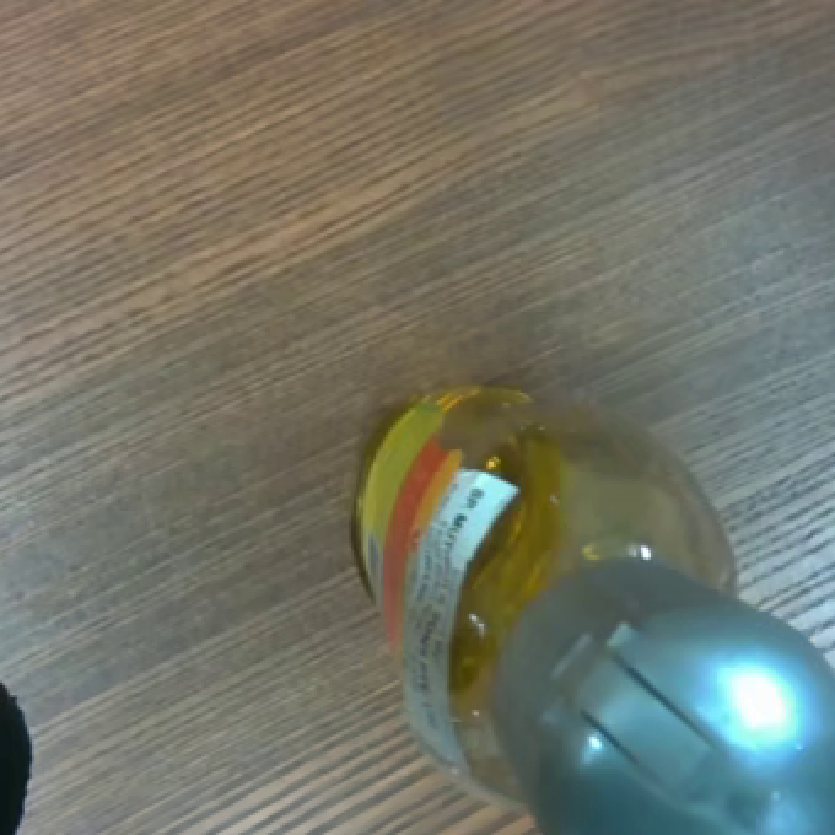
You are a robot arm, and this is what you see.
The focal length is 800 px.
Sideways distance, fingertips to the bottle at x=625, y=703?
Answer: right 16 mm
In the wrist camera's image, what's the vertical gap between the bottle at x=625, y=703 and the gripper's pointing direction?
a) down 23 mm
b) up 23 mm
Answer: b
